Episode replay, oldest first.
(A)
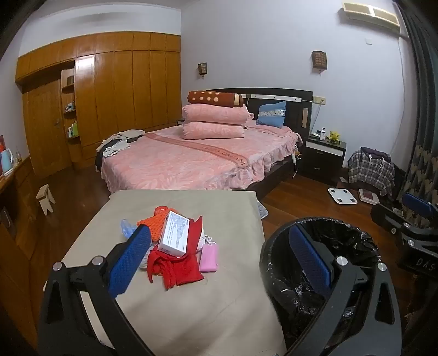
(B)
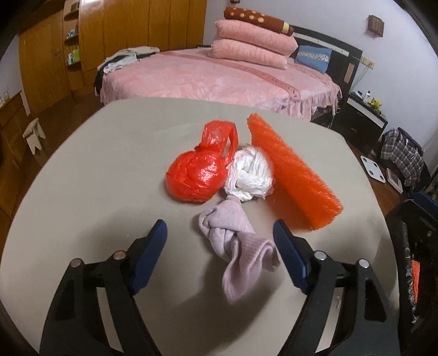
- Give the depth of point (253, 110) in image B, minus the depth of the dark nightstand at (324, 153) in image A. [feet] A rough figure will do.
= -4
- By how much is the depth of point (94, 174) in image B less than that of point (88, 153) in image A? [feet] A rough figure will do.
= 7
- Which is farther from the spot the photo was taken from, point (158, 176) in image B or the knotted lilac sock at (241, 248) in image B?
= point (158, 176) in image B
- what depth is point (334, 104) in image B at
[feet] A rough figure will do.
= 4
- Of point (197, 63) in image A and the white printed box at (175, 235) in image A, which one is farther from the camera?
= point (197, 63) in image A
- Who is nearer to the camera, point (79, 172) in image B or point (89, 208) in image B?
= point (89, 208) in image B
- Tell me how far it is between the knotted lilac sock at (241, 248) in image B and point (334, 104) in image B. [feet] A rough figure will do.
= 6
